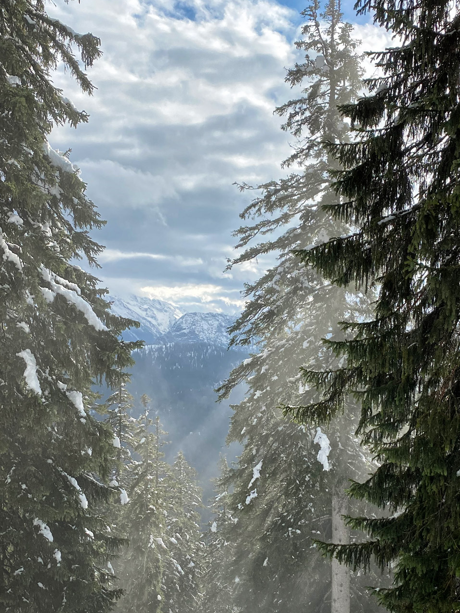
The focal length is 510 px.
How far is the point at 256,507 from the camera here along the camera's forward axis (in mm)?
13700

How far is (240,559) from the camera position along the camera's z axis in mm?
16115

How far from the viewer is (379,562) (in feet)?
17.3

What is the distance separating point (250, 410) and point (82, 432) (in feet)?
18.4

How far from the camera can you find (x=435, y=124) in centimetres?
519

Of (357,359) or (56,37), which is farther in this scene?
(56,37)

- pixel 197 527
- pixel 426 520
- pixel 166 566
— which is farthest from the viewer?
pixel 197 527

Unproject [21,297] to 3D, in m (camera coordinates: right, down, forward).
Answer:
(-3.67, -0.10, 9.60)

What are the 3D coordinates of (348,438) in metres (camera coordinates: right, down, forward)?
(3.21, 3.57, 13.25)

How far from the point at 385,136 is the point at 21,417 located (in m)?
7.65

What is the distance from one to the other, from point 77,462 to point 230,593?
17.4 m

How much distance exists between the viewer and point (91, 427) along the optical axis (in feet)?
31.8

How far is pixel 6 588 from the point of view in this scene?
9062 millimetres

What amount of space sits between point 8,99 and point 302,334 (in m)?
8.36

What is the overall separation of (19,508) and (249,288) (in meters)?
8.07

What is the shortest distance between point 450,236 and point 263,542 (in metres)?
12.0

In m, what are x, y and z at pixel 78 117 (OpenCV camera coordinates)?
(-3.04, -3.78, 11.35)

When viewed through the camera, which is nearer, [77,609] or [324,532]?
[77,609]

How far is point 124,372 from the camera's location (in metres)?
10.5

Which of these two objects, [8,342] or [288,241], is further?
[288,241]

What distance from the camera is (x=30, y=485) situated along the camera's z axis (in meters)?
9.40

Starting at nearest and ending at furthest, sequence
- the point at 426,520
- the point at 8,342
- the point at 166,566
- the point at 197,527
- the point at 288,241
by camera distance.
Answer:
the point at 426,520 → the point at 8,342 → the point at 288,241 → the point at 166,566 → the point at 197,527

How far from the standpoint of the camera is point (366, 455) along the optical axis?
13.6m
